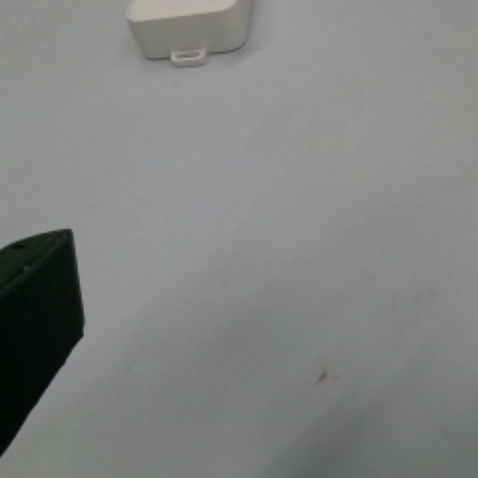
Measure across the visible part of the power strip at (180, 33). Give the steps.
Physical size: about 7.0 cm
Endpoints: (132, 33), (249, 33)
Size in the image = 249 - 132 = 117 px
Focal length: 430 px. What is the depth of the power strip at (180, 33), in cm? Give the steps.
Depth = focal length * physical size / size in the image = 430 * 7.0 / 117 = 25.7 cm
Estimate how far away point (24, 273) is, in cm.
7.4
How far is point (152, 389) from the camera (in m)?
0.167
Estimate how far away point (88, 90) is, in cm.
27.0
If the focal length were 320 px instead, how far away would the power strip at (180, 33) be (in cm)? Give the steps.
Depth = focal length * physical size / size in the image = 320 * 7.0 / 117 = 19.1 cm
